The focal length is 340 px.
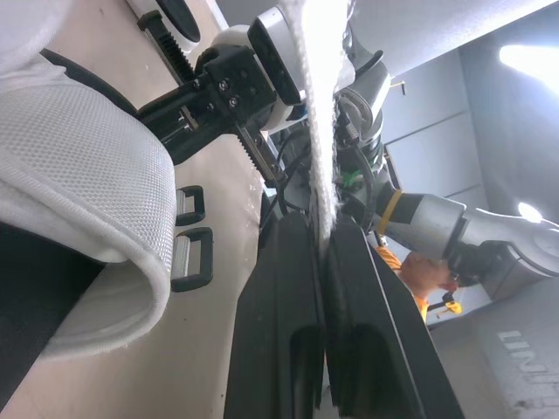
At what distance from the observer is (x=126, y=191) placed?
11.7 centimetres

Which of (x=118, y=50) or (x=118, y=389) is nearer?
(x=118, y=389)

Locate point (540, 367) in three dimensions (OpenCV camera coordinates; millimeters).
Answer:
(165, 103, 220)

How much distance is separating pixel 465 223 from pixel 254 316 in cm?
32.7

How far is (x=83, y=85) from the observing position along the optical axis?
0.137m

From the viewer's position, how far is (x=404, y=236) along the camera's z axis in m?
0.361

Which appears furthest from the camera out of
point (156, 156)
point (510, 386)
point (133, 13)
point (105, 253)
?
point (133, 13)

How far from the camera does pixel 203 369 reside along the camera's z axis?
8.31 inches

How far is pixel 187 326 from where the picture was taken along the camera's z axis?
212 millimetres

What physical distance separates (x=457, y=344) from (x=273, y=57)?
9.38 inches

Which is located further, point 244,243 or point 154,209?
point 244,243

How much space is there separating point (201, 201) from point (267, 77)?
84mm

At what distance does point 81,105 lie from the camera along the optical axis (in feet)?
0.413

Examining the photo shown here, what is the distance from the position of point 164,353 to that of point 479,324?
23.0 centimetres

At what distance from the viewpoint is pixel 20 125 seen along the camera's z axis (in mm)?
99

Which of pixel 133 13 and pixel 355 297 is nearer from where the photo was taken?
pixel 355 297

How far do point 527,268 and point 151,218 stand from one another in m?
0.300

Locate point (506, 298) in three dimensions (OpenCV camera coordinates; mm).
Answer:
(183, 74, 279)

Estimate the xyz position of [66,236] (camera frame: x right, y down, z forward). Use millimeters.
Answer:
(-63, 8, 101)

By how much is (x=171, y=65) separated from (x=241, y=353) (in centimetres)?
18.4

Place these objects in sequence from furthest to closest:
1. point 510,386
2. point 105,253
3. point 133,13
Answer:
1. point 133,13
2. point 510,386
3. point 105,253

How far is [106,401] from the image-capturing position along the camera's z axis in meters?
0.143

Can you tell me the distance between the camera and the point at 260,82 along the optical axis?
19.0cm
